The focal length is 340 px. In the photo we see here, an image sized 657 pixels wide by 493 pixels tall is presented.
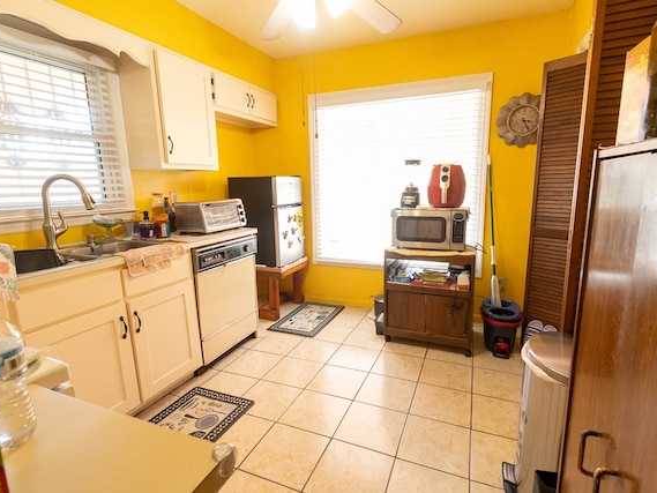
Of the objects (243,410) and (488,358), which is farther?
(488,358)

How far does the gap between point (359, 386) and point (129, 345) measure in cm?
139

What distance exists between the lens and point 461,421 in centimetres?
187

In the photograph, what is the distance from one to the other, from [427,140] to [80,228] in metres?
2.74

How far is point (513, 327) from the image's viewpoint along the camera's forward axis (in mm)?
2473

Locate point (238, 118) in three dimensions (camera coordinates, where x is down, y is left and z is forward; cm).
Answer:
(-119, 83, 314)

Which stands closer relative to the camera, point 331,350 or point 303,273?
point 331,350

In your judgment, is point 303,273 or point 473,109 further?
point 303,273

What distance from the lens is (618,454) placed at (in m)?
0.62

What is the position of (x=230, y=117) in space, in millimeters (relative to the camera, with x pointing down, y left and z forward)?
(-1184, 895, 3102)

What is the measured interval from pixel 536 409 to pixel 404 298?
143cm

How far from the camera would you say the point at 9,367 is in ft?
2.01

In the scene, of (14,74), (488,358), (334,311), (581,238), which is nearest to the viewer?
(581,238)

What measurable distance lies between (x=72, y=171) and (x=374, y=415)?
2.35m

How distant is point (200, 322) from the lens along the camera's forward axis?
7.57ft

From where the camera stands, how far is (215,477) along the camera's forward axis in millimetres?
564

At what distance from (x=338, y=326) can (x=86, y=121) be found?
2453mm

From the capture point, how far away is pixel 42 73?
6.42ft

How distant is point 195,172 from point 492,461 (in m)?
2.90

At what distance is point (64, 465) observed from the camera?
1.87ft

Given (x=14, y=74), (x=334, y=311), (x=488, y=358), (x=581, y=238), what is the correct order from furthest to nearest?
(x=334, y=311), (x=488, y=358), (x=14, y=74), (x=581, y=238)

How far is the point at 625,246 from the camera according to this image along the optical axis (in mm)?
626

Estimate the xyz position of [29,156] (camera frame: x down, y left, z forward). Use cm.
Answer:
(-50, 166, 191)
